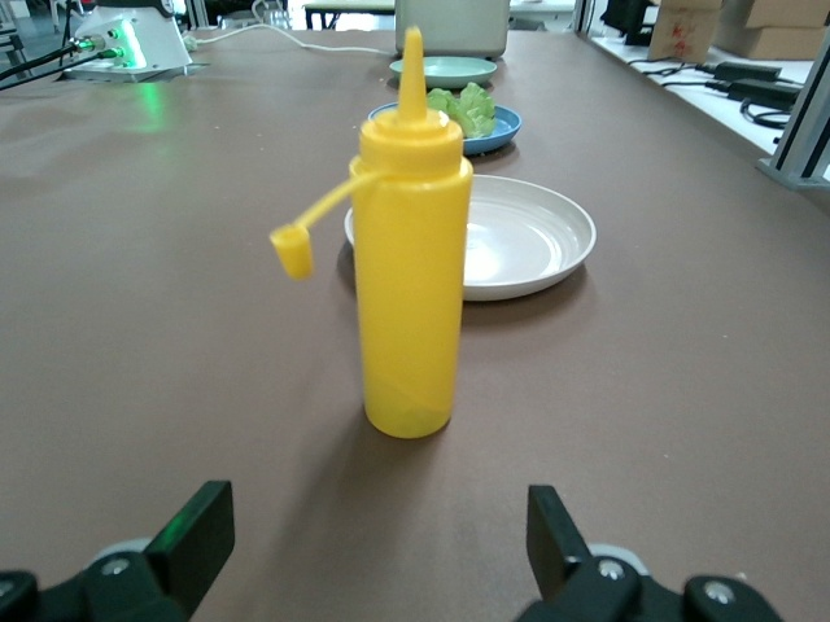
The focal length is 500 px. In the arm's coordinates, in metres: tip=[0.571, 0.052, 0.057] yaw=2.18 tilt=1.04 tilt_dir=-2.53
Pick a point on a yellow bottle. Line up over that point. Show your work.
Yellow bottle: at (411, 272)
Going straight down, the gripper lands at: (392, 577)
Error right in the image ≈ 0.010 m
Error up in the image ≈ 0.070 m
Image right, in the arm's axes = (cos(yaw), sin(yaw)) = (cos(2.18), sin(2.18)) = (-0.572, 0.820)
Image up, in the arm's axes = (-sin(yaw), cos(yaw)) = (-0.820, -0.572)
Move = error right * image right + error up * image up = 0.010 * (-0.572, 0.820) + 0.070 * (-0.820, -0.572) = (-0.063, -0.032) m
New position = tip + move = (0.571, 0.052) + (-0.063, -0.032) = (0.508, 0.020) m
Length of the move = sqrt((-0.063)^2 + (-0.032)^2) = 0.071 m
Lined up before the move (within 0.02 m)? 0.071 >= 0.02, so no
